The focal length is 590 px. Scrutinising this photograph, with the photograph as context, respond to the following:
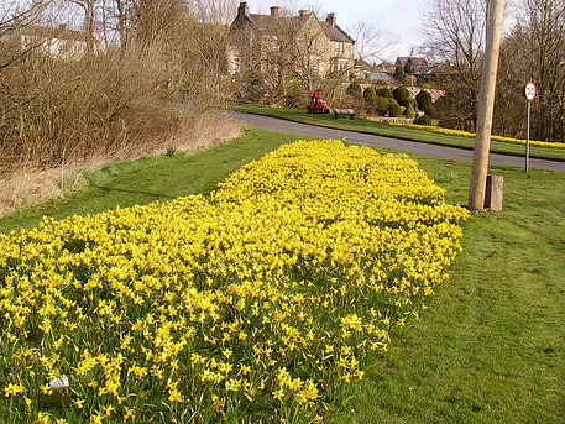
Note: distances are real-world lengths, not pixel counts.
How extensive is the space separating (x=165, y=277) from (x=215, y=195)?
5.05 meters

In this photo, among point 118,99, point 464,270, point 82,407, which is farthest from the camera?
point 118,99

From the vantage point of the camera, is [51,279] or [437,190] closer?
[51,279]

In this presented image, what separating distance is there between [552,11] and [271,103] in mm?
20252

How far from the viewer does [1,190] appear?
1058 centimetres

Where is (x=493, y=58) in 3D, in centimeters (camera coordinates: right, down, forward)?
(319, -231, 891)

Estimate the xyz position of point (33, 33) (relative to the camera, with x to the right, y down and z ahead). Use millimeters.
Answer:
(-5290, -3788, 12695)

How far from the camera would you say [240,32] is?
48.9 m

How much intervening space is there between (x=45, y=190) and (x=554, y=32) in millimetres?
36258

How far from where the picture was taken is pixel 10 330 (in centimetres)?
454

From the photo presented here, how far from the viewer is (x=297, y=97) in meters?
44.5

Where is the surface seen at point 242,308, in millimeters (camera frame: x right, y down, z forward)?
(-320, 783, 4758)

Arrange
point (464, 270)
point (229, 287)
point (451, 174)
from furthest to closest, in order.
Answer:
point (451, 174), point (464, 270), point (229, 287)

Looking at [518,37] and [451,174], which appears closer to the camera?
[451,174]

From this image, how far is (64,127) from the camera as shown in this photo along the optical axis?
47.9 ft

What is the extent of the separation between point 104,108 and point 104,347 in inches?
507

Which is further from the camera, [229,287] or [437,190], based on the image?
[437,190]

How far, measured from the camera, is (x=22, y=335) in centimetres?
446

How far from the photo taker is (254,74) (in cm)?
4472

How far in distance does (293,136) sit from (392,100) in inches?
1124

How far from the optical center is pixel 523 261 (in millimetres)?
7158

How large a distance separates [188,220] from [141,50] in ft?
36.2

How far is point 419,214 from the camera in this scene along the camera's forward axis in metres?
8.71
